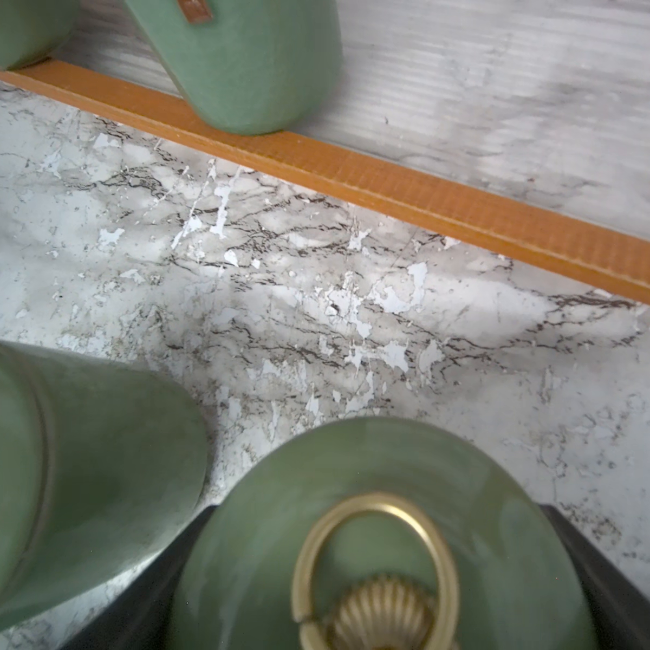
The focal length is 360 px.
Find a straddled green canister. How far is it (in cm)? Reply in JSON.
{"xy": [249, 55], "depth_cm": 12.7}
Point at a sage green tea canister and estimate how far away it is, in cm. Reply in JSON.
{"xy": [28, 459], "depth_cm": 8.3}
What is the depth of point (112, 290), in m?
0.184
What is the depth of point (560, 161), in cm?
16.2
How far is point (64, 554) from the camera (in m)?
0.092
